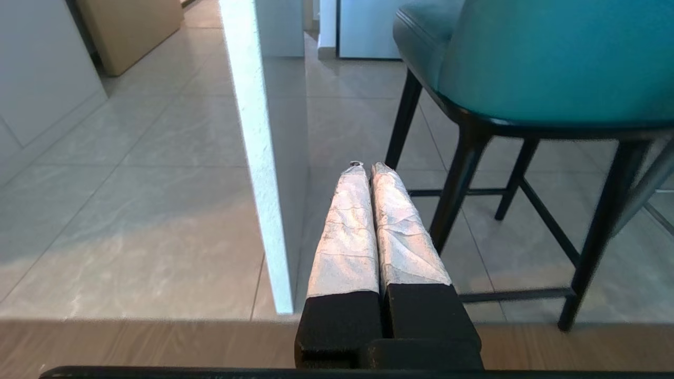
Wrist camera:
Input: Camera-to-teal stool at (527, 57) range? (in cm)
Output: 36.0
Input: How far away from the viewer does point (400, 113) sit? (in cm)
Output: 78.7
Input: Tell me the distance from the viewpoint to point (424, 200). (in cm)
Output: 114.5
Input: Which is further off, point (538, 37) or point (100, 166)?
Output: point (100, 166)
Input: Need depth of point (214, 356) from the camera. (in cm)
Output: 74.0
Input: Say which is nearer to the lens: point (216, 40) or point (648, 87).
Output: point (648, 87)
